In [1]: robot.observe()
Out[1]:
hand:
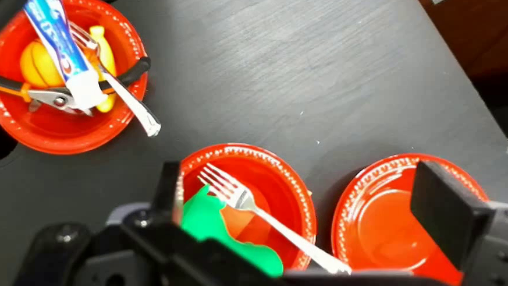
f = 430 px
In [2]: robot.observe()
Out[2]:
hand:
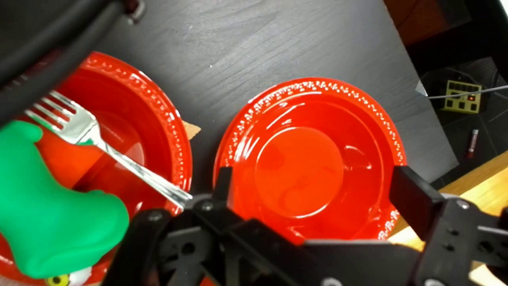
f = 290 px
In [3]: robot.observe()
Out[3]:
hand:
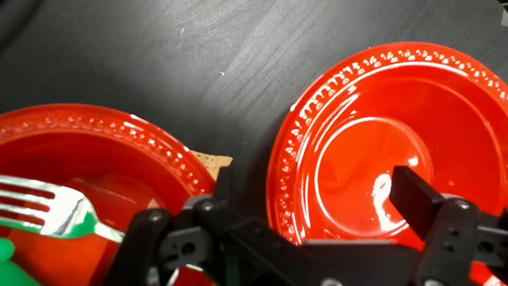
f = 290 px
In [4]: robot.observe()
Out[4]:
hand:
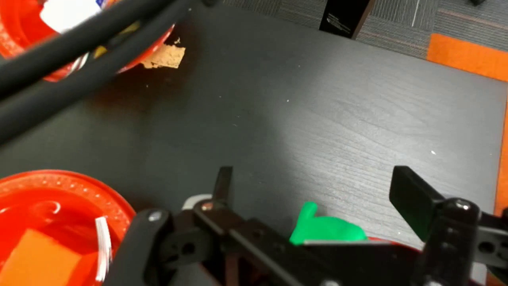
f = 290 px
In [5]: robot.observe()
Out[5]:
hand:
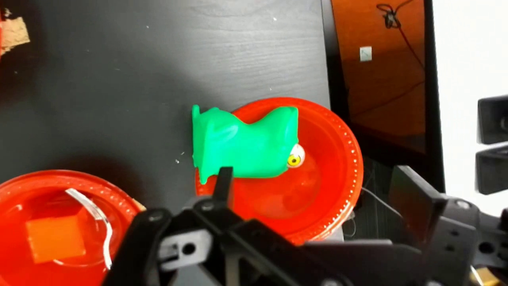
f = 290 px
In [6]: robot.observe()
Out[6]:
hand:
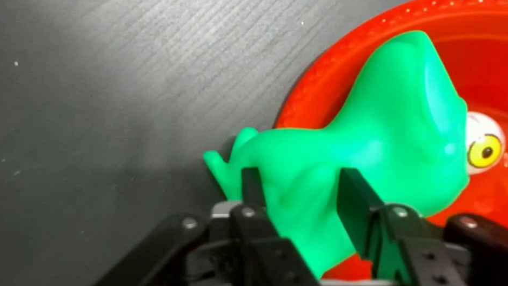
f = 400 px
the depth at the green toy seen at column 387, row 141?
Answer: about 7.0 in
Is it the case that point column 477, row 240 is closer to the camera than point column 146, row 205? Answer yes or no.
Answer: yes
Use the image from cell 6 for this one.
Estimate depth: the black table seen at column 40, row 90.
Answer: about 7.8 in
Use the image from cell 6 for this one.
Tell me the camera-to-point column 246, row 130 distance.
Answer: about 8.4 in
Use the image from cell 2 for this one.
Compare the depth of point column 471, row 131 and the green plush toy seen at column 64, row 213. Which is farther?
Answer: point column 471, row 131
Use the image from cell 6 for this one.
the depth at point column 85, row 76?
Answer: about 8.0 in
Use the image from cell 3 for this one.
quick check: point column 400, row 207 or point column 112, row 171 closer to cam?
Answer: point column 400, row 207
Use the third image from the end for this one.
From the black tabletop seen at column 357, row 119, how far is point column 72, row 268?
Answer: about 10.1 in
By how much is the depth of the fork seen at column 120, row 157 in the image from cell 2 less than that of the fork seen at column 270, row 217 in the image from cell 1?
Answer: 9.5 in
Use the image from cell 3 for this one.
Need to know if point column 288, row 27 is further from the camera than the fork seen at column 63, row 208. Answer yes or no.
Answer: yes
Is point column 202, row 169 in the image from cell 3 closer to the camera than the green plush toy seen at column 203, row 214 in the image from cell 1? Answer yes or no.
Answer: yes
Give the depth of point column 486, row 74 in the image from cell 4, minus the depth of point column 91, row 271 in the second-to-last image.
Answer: 29.8 in
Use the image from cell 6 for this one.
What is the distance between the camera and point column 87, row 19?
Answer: about 7.9 in
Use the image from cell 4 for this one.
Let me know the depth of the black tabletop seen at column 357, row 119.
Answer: about 10.9 in
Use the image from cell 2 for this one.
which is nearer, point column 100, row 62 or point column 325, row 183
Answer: point column 100, row 62
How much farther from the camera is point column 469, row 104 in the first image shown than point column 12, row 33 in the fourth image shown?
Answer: 11.6 in
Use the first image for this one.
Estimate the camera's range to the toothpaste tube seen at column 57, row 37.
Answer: about 16.0 in
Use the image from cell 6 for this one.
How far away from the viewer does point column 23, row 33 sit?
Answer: about 7.6 in
